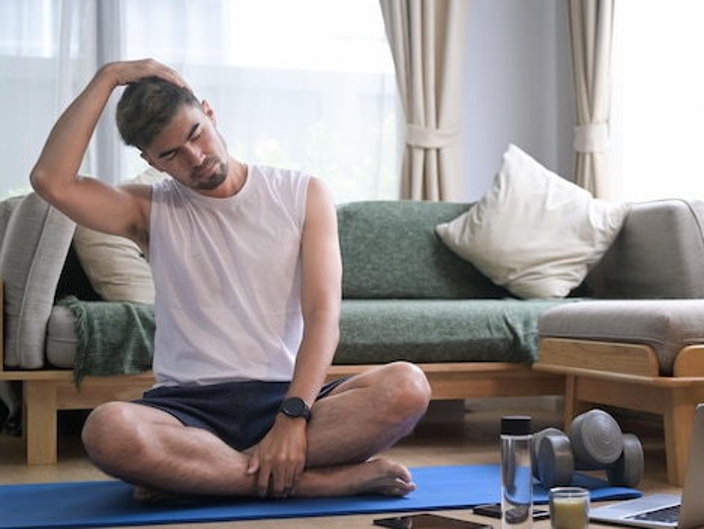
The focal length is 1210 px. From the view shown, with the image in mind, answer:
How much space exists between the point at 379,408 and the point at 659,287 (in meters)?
1.75

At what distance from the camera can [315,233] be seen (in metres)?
2.56

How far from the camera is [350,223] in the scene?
430 cm

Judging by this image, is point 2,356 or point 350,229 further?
point 350,229

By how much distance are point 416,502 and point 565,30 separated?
325 cm

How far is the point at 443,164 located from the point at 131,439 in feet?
9.35

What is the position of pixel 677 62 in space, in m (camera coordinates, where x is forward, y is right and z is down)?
(4.43, 1.21, -0.75)

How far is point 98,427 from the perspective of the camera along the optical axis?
238 centimetres

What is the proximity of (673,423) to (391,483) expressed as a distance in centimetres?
77

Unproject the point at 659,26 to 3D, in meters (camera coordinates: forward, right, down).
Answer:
(4.58, 1.18, -0.91)

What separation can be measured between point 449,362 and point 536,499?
1114mm

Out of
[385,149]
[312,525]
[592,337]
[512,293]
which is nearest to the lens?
[312,525]

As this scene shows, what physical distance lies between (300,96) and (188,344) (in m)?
2.57

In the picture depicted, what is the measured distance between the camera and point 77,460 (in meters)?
3.42

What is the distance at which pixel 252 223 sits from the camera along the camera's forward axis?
2.56m

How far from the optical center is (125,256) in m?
3.66

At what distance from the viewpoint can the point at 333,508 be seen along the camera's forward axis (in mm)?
2401

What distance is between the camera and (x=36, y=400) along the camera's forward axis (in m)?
3.37

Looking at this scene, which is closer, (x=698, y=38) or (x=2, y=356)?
(x=2, y=356)

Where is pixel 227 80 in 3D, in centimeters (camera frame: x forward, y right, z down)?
(485, -50, -74)

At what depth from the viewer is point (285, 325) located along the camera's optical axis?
8.32 feet

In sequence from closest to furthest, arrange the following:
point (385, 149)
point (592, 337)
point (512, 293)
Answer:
1. point (592, 337)
2. point (512, 293)
3. point (385, 149)

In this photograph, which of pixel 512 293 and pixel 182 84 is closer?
pixel 182 84
